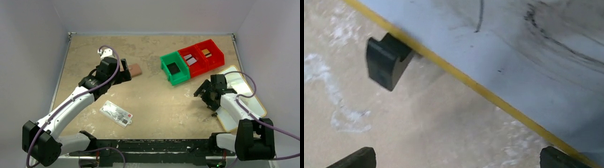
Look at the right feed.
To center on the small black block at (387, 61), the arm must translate left.
